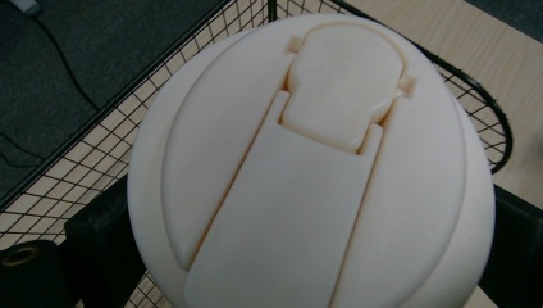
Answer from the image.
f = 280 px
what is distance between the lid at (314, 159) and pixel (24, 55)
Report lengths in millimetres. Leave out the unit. 1520
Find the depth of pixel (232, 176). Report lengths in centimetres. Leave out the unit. 6.1
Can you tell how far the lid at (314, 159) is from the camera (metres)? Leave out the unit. 0.060
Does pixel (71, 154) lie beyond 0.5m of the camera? no
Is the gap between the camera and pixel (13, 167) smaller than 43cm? no
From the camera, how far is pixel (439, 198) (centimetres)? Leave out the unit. 5.7
